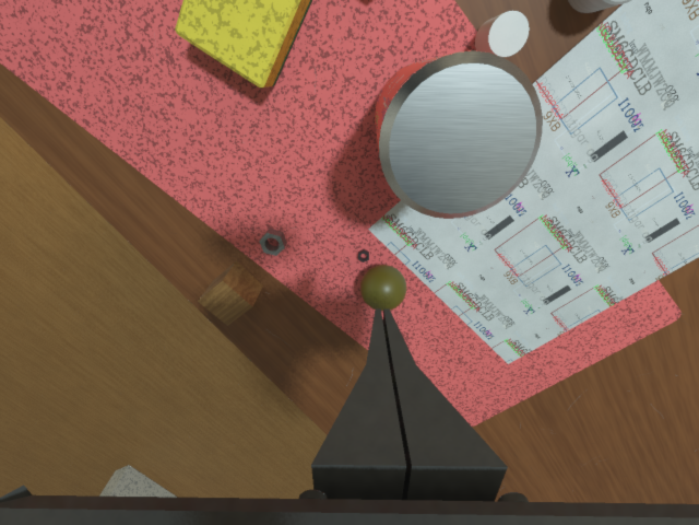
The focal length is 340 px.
<question>How much up or down, in gripper terms, separates the jaws' aim from the cap in mm? Positive means up.</question>
<answer>+99</answer>
<question>How much up or down, in gripper terms, separates the jaws' aim from the can seen at (458, 132) in mm? Use signs: + is up.</question>
<answer>+60</answer>
<question>How much up or down, in gripper terms, separates the jaws' aim from the spot at (55, 159) in mm? Count up as positive.</question>
<answer>+19</answer>
<question>hand lined up w/ the ball to within 30 mm?</question>
<answer>no</answer>
<question>How far in front of the end effector tip, along its axis, is the cap in mm?</question>
<answer>136</answer>
